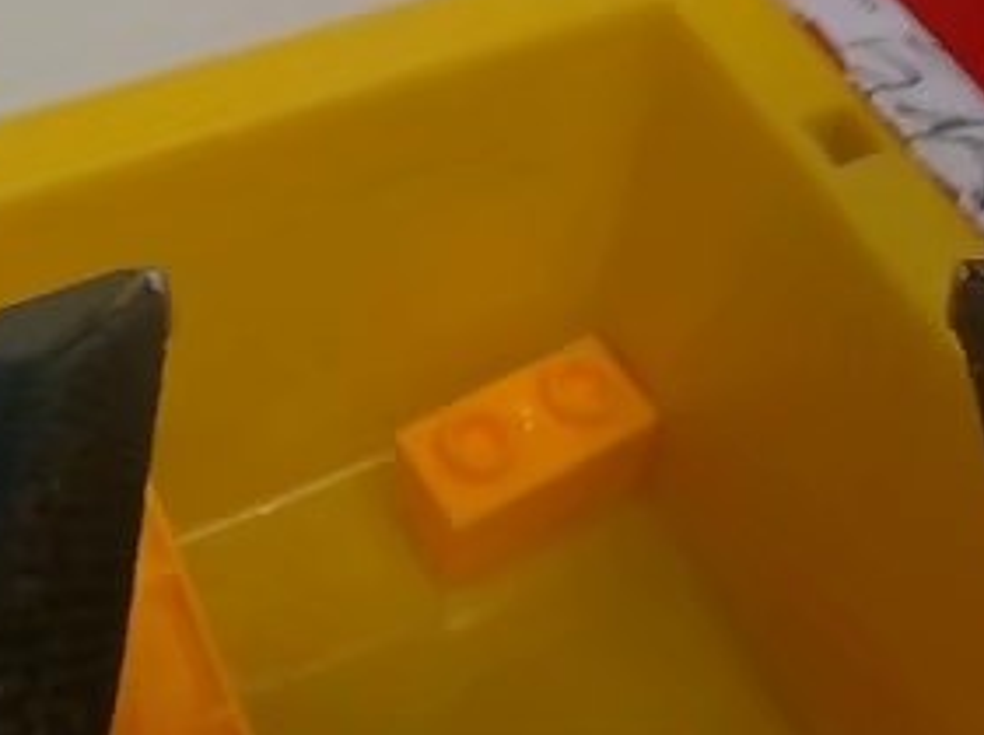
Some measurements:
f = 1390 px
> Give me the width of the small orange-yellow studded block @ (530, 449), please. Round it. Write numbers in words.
two centimetres
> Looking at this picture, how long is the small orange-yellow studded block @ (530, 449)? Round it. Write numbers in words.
three centimetres
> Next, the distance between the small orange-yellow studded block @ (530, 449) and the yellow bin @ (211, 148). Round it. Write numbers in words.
seven centimetres
